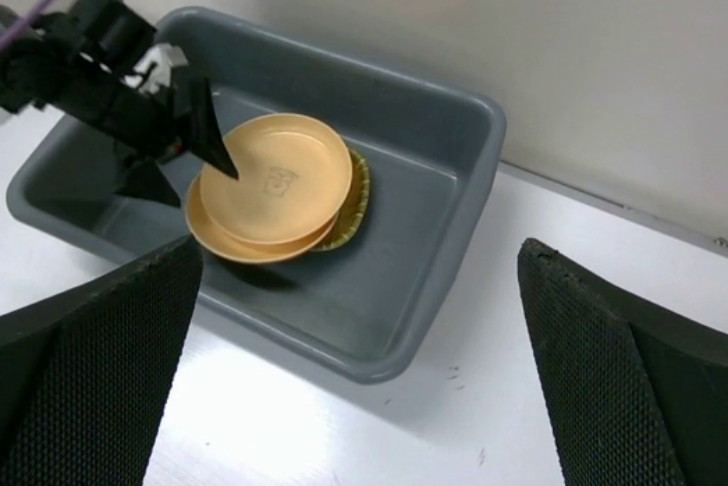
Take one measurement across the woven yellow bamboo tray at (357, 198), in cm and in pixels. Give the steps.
True size: about 13.2 cm
Edges: (332, 249), (366, 160)
Size in the image = sqrt((366 - 332)^2 + (249 - 160)^2) = 95 px
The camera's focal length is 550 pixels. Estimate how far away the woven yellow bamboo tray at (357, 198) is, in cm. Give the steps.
Depth = focal length * true size / size in the image = 550 * 13.2 / 95 = 76.4 cm
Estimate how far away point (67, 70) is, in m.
0.488
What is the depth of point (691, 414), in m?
0.065
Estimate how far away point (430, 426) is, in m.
0.616
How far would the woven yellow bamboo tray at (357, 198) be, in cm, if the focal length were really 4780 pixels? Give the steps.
Depth = focal length * true size / size in the image = 4780 * 13.2 / 95 = 664.2 cm
